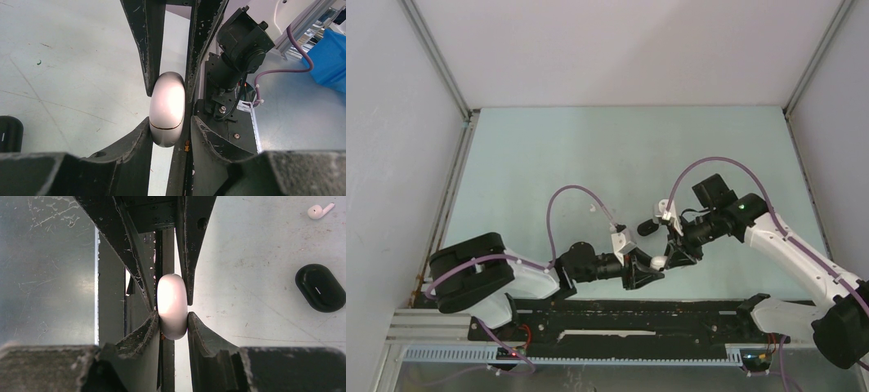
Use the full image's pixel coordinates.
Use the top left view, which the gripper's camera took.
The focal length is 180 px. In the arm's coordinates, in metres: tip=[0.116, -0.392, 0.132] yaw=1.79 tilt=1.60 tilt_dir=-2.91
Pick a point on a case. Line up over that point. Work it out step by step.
Case: pixel (167, 107)
Where the gripper would land: (171, 119)
Gap right in the image ≈ -0.013 m
Gap up in the image ≈ -0.019 m (measured parallel to the ground, though from here the point appears above the landing spot)
Image right, in the arm's axes = (cos(yaw), sin(yaw)) = (cos(1.79), sin(1.79)) = (-0.217, 0.976)
Image up, in the arm's axes = (-sin(yaw), cos(yaw)) = (-0.976, -0.217)
Move = gap right × image right + gap up × image up = -0.013 × (-0.217, 0.976) + (-0.019) × (-0.976, -0.217) = (0.021, -0.009) m
New position = tip + move = (0.116, -0.392) + (0.021, -0.009) = (0.137, -0.401) m
Length of the move = √(0.021² + (-0.009)²) = 0.023 m
Lined up already (within 0.02 m)? 0.023 ≥ 0.02, so no
